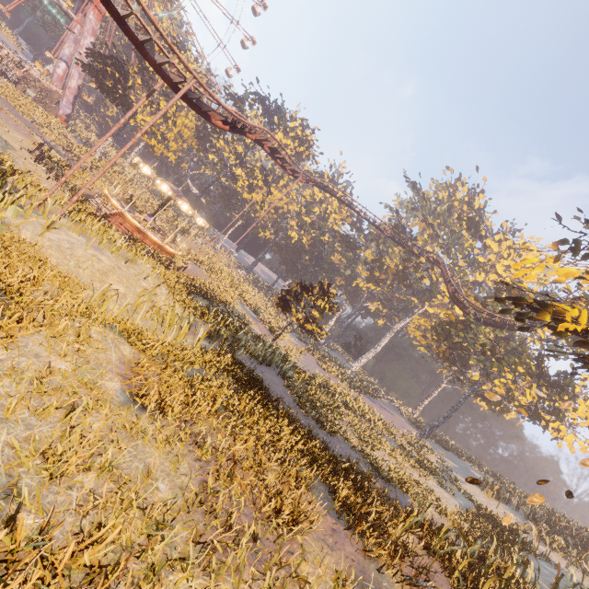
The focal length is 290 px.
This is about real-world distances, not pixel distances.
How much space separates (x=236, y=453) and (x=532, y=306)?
7990mm

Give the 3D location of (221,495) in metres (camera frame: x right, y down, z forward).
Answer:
(-1.19, 3.27, 4.79)

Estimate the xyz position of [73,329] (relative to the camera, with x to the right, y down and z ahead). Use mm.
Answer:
(-5214, 835, 6938)

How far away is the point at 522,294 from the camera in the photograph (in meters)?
27.7

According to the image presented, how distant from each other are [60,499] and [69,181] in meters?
28.1

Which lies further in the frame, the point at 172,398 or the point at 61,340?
the point at 172,398

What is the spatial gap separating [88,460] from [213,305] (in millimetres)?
19657

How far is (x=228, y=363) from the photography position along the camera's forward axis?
11.4 metres

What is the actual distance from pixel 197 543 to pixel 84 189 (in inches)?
576

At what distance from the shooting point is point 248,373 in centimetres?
1182

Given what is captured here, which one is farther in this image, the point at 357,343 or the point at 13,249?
the point at 357,343

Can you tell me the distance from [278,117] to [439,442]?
175ft

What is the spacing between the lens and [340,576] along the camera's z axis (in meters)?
4.84

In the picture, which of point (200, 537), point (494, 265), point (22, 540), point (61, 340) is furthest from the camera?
point (494, 265)

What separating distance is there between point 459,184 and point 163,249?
4966cm

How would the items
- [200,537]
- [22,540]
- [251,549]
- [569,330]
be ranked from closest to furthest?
1. [22,540]
2. [200,537]
3. [251,549]
4. [569,330]

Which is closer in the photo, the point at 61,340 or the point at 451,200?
the point at 61,340

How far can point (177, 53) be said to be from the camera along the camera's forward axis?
12.4 meters

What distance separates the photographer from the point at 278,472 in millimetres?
7051

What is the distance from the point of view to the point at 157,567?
347 cm

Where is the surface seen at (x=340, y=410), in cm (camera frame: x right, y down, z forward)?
(270, 690, 1745)

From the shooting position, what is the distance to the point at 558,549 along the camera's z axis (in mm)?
16844

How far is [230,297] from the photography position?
1114 inches
